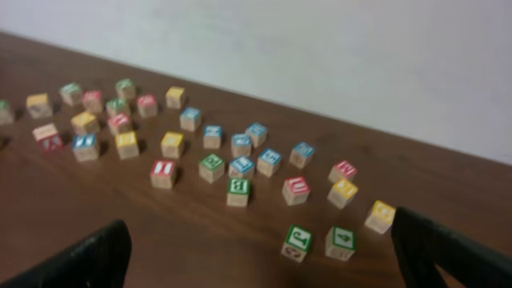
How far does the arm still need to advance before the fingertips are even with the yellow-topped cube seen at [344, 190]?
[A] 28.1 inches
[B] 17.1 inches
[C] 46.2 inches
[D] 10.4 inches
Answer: D
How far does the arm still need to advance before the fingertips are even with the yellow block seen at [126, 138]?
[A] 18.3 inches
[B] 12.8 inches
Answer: B
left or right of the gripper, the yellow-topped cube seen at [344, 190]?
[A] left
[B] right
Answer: B
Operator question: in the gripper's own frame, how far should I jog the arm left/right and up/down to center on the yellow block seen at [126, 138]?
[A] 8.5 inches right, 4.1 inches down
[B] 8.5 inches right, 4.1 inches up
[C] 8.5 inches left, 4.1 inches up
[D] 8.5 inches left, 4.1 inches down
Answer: D
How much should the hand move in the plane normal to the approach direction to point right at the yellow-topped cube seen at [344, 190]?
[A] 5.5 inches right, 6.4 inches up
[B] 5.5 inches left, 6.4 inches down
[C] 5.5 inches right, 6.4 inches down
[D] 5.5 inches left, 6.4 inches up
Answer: C
